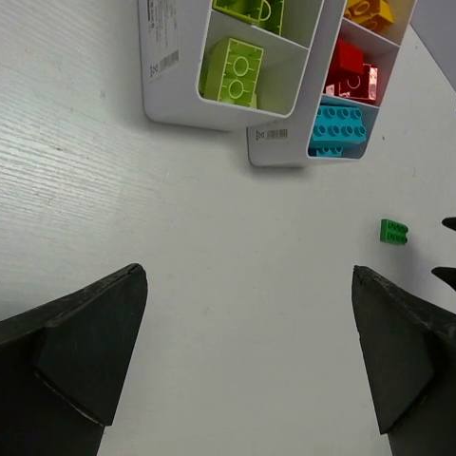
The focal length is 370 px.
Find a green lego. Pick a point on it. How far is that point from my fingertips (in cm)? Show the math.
Where the fingertips would meet: at (247, 273), depth ≈ 14.9 cm
Green lego: at (235, 64), depth ≈ 27.3 cm
Forward = object depth − fingertip depth = 27.3 − 14.9 = 12.4 cm
Right of the fingertips ≈ -1.4 cm
Down from the fingertips ≈ -14.0 cm
Total distance = √(forward² + right² + down²) = √(12.4² + (-1.4)² + (-14.0)²) = 18.8 cm
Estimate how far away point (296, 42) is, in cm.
28.7
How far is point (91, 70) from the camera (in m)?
0.26
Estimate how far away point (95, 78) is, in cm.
26.2
